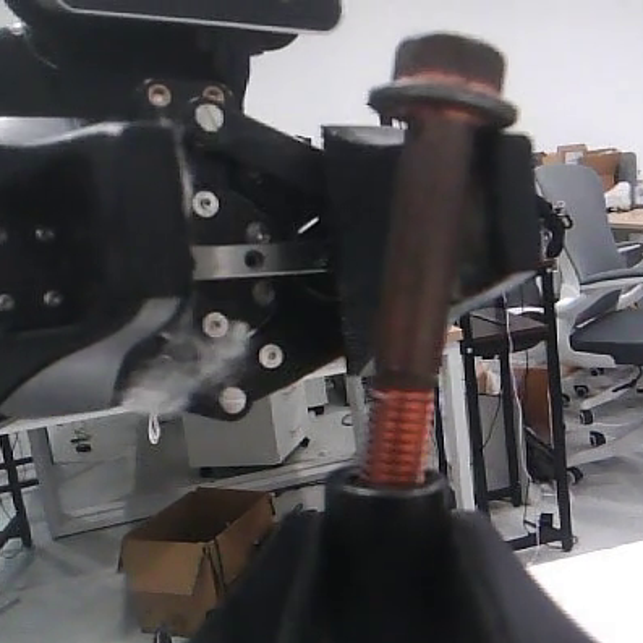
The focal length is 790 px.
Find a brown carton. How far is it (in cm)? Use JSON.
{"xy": [198, 551], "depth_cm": 194.7}
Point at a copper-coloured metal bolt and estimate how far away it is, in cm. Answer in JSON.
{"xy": [421, 274], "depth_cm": 10.2}
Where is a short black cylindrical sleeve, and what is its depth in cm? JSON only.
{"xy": [384, 600], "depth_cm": 10.5}
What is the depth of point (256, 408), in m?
3.046
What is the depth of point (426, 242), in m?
0.102
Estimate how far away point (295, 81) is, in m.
3.877
